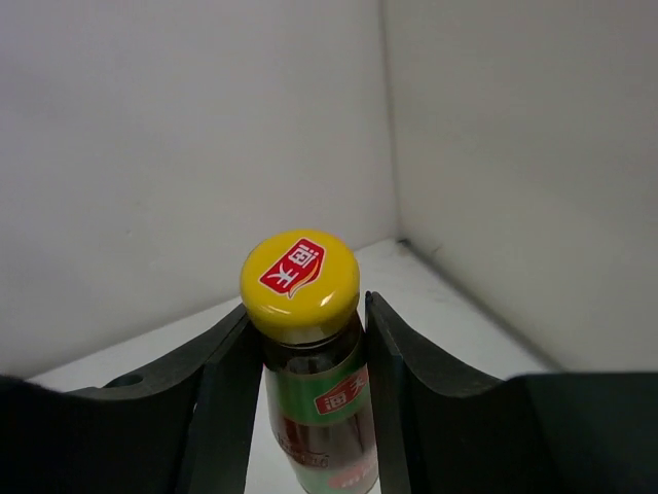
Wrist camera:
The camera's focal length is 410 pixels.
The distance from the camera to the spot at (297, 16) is 56.3 centimetres.
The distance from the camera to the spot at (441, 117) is 57.9 centimetres.
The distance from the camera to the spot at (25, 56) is 46.9 centimetres.
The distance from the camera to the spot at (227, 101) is 57.8 centimetres.
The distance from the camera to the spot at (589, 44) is 36.0 centimetres.
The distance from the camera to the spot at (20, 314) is 59.9 centimetres.
